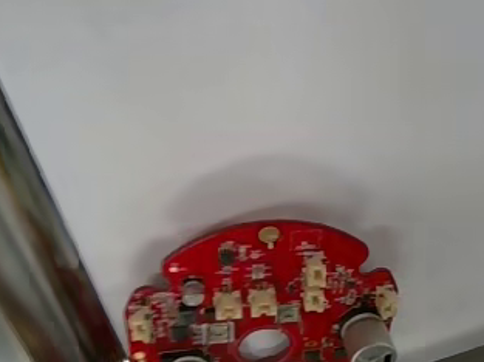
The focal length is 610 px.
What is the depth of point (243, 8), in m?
0.173
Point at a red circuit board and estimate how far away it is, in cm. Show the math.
Location: (305, 282)
Edge pixels: (128, 333), (394, 301)
Size in pixels = sqrt((394 - 128)^2 + (333 - 301)^2) = 268 px
Physical size ≈ 8.8 cm
Distance = focal length * physical size / size in pixels = 610 * 8.8 / 268 = 20.0 cm
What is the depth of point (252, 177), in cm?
19.4
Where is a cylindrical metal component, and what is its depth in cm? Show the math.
Location: (370, 344)
Edge pixels: (347, 351), (390, 336)
Size in pixels = sqrt((390 - 347)^2 + (351 - 336)^2) = 46 px
Physical size ≈ 1.5 cm
Distance = focal length * physical size / size in pixels = 610 * 1.5 / 46 = 19.9 cm
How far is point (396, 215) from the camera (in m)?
0.210
